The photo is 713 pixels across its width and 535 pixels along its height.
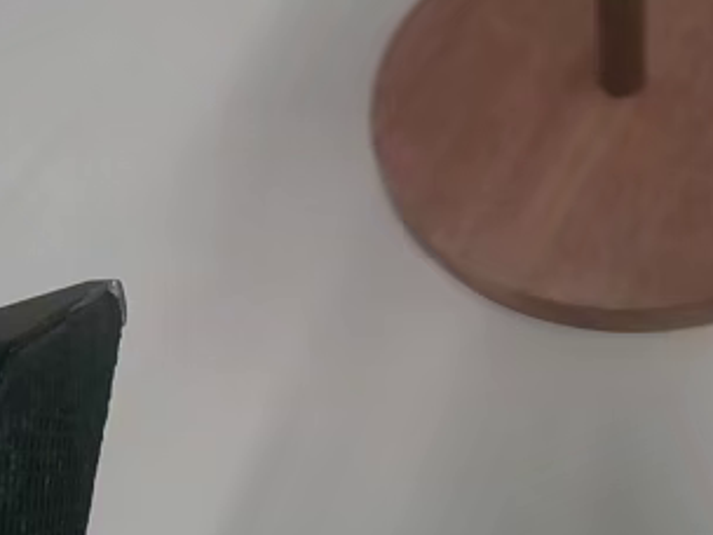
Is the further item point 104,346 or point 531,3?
point 531,3

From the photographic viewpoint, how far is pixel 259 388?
0.237 meters

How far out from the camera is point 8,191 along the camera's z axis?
0.974 ft

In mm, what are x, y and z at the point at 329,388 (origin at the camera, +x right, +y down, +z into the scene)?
(-7, 30, 232)

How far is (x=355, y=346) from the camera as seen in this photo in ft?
0.779

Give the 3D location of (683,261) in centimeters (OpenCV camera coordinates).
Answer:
(7.6, -0.1, 21.6)

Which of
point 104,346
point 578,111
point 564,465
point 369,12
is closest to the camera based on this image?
point 104,346

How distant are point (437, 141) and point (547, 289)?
0.055 metres

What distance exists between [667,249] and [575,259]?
2.1cm

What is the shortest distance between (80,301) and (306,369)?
0.483 ft

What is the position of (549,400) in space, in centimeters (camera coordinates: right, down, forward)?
(4.5, 3.1, 21.7)

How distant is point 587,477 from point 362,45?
0.153 meters

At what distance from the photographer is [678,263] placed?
0.216 meters

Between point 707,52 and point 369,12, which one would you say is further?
point 369,12

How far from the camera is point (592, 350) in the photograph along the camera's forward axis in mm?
221

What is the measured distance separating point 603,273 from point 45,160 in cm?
18.1

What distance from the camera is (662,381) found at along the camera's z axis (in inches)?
8.38

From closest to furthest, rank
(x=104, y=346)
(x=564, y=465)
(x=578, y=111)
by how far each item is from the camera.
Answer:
(x=104, y=346) → (x=564, y=465) → (x=578, y=111)

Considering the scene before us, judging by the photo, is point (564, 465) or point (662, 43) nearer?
point (564, 465)

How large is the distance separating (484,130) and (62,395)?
0.602 ft

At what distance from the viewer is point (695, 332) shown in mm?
217

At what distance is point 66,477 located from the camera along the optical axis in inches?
3.37

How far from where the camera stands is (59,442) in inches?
3.28
